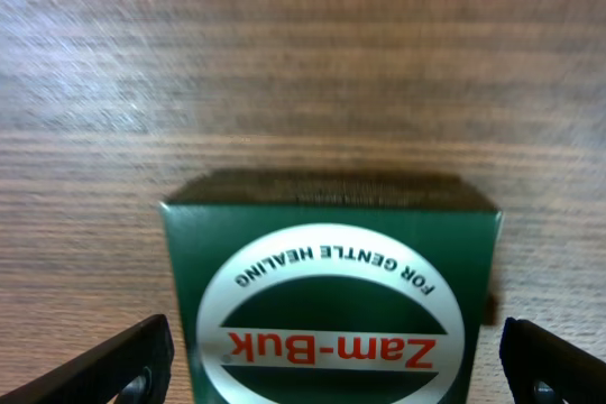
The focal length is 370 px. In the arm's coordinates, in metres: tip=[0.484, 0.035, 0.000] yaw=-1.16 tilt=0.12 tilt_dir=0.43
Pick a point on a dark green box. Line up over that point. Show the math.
Dark green box: at (332, 262)
Spot straight below the gripper: (344, 334)
Gap right in the picture ≈ -0.002 m
Gap up in the picture ≈ 0.029 m
Picture right, in the arm's axes = (cos(yaw), sin(yaw)) = (cos(-1.16), sin(-1.16)) = (0.399, -0.917)
Picture up, in the arm's axes = (-sin(yaw), cos(yaw)) = (0.917, 0.399)
Move = gap right * picture right + gap up * picture up = -0.002 * (0.399, -0.917) + 0.029 * (0.917, 0.399) = (0.026, 0.013) m
Target = tip + move = (0.484, 0.035) + (0.026, 0.013) = (0.510, 0.048) m
Distance to move = sqrt(0.026^2 + 0.013^2) = 0.029 m
Lined up to begin with (within 0.02 m)? 0.029 >= 0.02, so no
